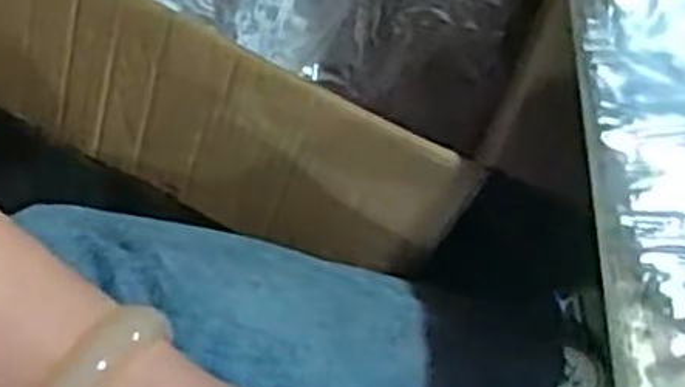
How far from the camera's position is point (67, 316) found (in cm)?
35.4

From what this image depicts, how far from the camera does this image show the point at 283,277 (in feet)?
1.78

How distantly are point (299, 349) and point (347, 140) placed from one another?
123 millimetres

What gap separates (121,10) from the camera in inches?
21.83

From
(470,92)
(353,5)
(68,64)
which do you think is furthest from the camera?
(470,92)

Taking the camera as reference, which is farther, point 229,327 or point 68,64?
point 68,64

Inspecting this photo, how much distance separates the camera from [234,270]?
1.749 ft

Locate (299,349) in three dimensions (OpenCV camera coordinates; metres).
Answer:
(-0.024, 0.085, 0.520)

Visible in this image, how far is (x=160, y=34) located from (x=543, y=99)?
227 mm

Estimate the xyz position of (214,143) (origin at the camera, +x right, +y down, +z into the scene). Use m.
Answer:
(-0.082, -0.032, 0.600)

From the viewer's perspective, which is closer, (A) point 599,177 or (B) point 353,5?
(A) point 599,177

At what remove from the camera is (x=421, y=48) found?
2.597 ft

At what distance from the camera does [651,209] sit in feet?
1.37

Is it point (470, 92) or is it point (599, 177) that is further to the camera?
point (470, 92)

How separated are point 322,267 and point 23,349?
0.779 feet

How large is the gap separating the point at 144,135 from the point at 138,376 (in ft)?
0.96

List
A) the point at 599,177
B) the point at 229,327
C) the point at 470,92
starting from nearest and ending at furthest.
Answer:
1. the point at 599,177
2. the point at 229,327
3. the point at 470,92

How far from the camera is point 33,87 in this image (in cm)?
63.1

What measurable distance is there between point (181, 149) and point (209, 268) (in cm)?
11.7

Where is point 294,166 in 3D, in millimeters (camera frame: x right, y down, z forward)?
(-30, -17, 582)

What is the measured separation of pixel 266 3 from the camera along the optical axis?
0.75m

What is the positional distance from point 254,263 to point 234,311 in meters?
0.04

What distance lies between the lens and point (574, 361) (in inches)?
40.41
